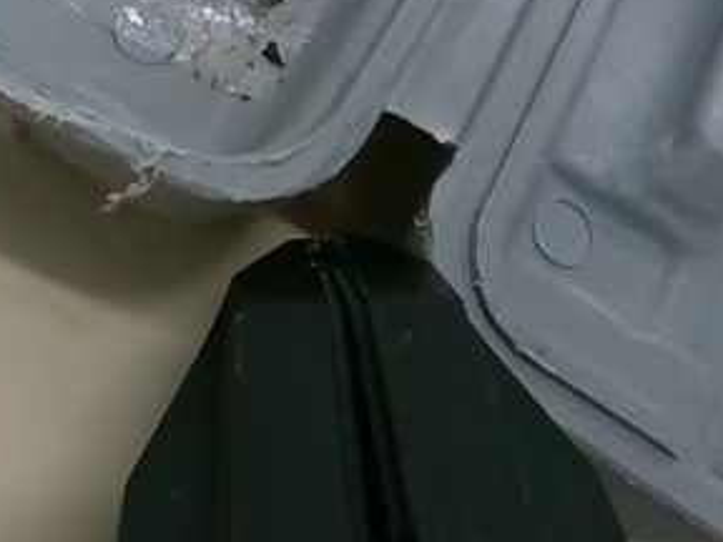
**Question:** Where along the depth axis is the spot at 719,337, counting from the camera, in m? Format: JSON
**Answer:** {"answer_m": 0.108}

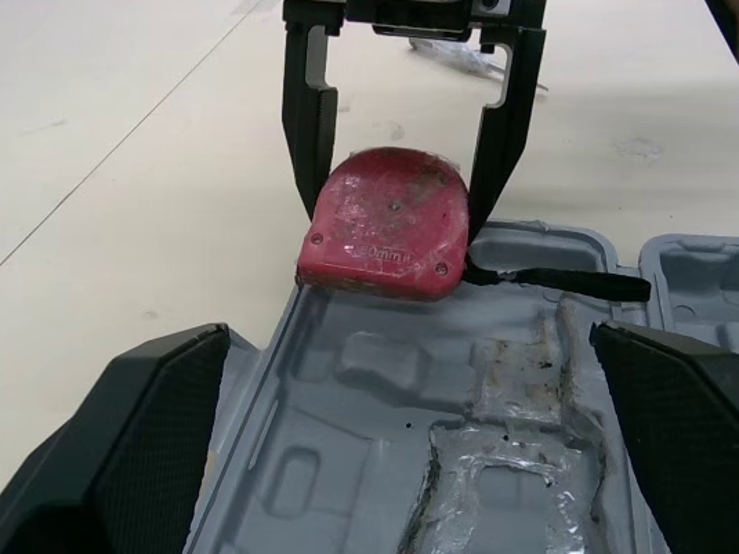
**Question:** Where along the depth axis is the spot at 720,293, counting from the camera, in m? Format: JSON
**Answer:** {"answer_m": 0.206}

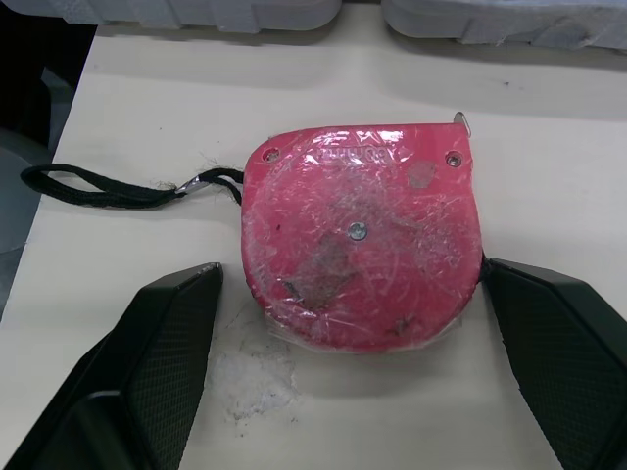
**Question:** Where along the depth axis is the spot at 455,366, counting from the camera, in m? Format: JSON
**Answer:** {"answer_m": 0.095}

